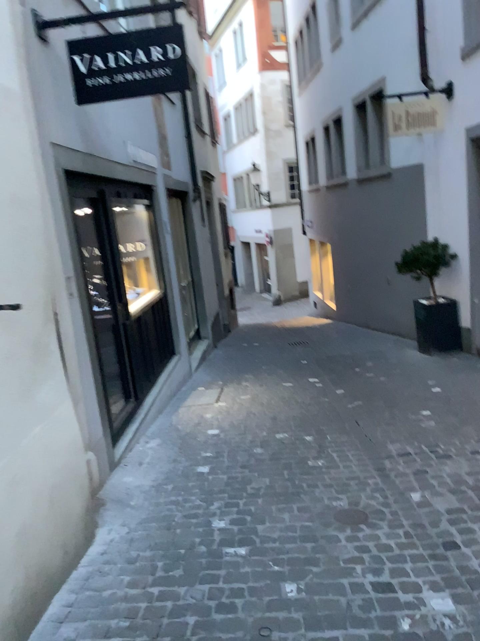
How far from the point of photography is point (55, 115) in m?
3.42

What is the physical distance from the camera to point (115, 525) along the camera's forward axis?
2.91 m

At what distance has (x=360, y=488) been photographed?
3.16 metres

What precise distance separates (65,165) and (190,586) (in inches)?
107

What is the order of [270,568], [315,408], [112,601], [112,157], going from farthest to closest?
[315,408] > [112,157] > [270,568] > [112,601]

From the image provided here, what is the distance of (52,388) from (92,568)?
2.84ft

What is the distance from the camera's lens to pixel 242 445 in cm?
409

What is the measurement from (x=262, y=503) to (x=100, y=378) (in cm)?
153

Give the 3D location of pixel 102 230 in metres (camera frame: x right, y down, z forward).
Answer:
(-1.13, -0.69, 4.41)

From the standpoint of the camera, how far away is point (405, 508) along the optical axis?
9.39 feet

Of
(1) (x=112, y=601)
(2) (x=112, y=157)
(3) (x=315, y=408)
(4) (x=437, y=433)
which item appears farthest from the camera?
(3) (x=315, y=408)

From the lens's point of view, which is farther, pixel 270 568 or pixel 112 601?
pixel 270 568

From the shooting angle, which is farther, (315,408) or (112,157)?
(315,408)

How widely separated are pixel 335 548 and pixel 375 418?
2133 mm

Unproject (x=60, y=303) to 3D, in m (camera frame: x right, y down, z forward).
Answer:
(-1.01, -0.06, 3.00)

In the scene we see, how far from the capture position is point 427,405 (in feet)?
15.4

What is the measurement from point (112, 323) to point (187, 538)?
7.35 feet

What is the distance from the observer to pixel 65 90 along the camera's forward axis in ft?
11.6

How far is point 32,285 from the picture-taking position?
7.50 feet

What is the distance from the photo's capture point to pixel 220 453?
3.96 metres

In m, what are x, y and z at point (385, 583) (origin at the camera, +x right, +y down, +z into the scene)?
(0.60, 1.11, 2.20)

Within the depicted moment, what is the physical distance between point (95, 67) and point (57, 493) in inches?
99.9
